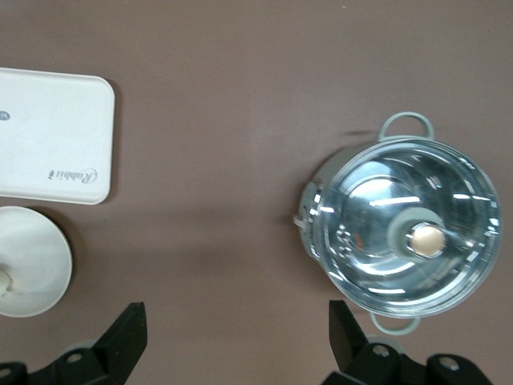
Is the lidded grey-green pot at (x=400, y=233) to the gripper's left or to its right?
Right
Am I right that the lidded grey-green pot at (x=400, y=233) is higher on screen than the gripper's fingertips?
Yes
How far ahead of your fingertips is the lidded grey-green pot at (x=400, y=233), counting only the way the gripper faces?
0.204 metres
